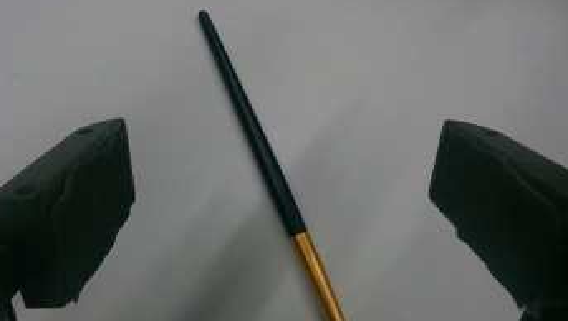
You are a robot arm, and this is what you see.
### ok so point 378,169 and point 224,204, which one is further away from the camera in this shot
point 378,169

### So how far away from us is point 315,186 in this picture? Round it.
about 16 centimetres

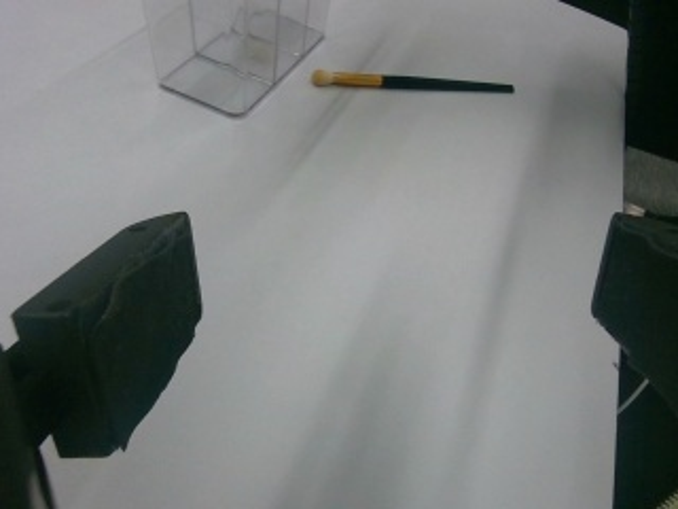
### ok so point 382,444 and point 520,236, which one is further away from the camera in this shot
point 520,236

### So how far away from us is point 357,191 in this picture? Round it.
about 26 centimetres

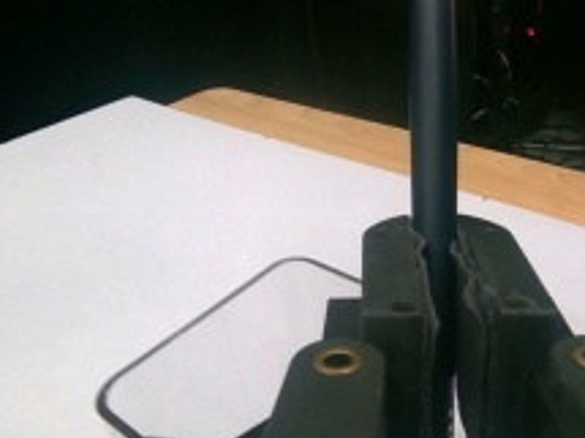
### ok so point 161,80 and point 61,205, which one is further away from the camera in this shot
point 161,80

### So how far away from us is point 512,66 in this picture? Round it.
about 180 centimetres

